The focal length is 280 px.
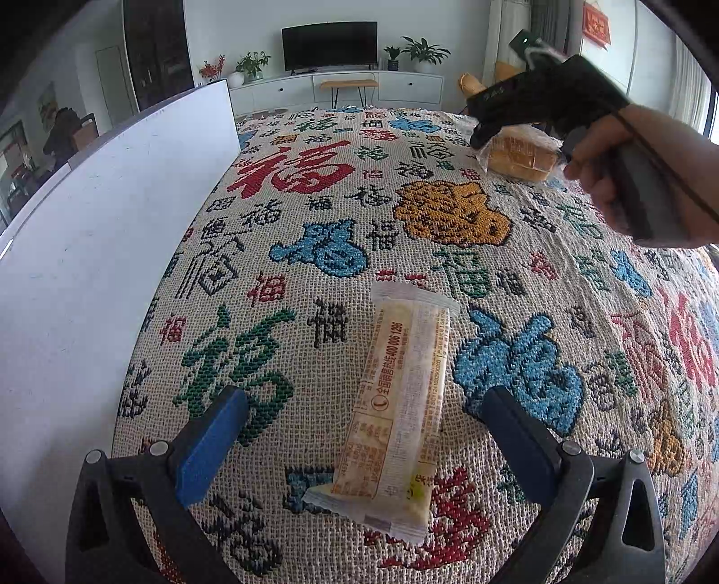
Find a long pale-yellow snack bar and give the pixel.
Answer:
(400, 404)

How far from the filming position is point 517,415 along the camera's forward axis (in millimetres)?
78

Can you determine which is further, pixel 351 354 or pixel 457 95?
pixel 457 95

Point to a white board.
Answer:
(90, 252)

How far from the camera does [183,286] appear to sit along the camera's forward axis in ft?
0.485

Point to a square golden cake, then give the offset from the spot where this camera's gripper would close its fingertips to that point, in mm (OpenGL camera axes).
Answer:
[521,157], offset (153, 181, -76)

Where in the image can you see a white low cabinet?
[342, 88]

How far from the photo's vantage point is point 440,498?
0.281ft

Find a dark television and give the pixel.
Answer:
[330,45]

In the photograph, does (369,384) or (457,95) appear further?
(457,95)

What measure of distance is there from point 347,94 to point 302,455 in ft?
8.800

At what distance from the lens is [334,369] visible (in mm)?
119

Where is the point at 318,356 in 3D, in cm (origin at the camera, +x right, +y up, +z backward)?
(-2.0, -2.1, -12.2)

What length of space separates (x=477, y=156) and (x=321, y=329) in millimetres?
267

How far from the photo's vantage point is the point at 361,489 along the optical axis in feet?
0.267

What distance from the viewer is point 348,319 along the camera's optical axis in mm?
135

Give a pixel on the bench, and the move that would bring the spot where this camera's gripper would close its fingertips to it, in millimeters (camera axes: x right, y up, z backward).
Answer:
(584, 279), offset (157, 56, -19)

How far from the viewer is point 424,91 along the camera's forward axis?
6.256 feet

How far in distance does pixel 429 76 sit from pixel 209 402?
2808 mm

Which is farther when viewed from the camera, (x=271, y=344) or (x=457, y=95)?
(x=457, y=95)

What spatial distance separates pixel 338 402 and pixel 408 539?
0.207 ft

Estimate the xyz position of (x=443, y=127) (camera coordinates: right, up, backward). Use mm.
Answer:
(114, 258, -321)

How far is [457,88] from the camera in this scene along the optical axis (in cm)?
186.1
